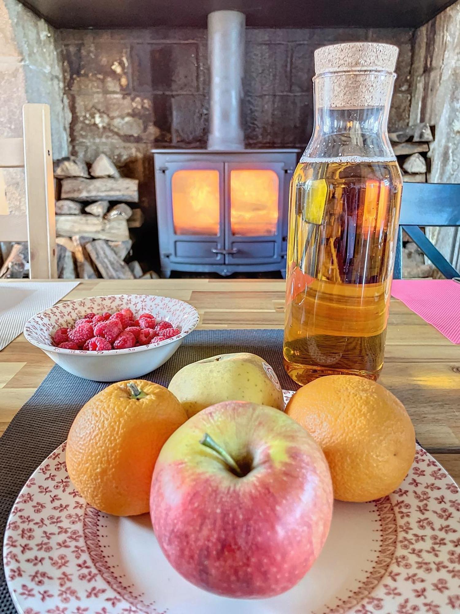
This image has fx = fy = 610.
* **camera proximity the glass carafe vs the point at column 136, row 447:** point at column 136, row 447
* **depth of the orange fruit at column 120, row 444 (cm):** 33
* **the bowl of raspberries at column 112, row 334 depth (from camera) (cm):** 51
* **the glass carafe at column 344, row 219 ↔ the red apple at column 240, row 500 distance (cm):** 25
* **the point at column 341, row 168 depth estimate (cm):** 46
